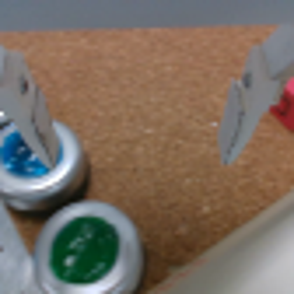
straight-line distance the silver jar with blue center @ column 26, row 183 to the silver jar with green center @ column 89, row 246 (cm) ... 6.4
